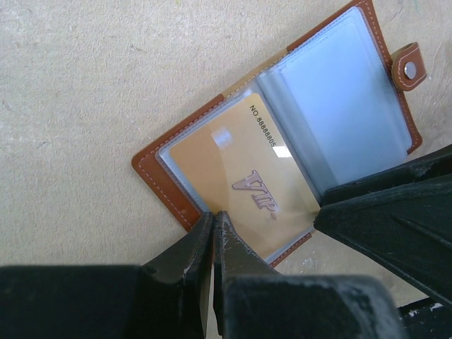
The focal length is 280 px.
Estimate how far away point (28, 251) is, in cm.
12.8
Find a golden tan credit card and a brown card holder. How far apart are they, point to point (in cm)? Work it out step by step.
Golden tan credit card: at (236, 160), depth ≈ 14.5 cm
Brown card holder: at (405, 70), depth ≈ 14.8 cm
Offset in the image plane ≈ 10.5 cm
Depth offset = 14.8 - 14.5 = 0.3 cm
Total distance = √(offset in the image plane² + depth offset²) = √(10.5² + 0.3²) = 10.5 cm
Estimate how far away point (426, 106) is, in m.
0.20
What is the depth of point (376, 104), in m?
0.16
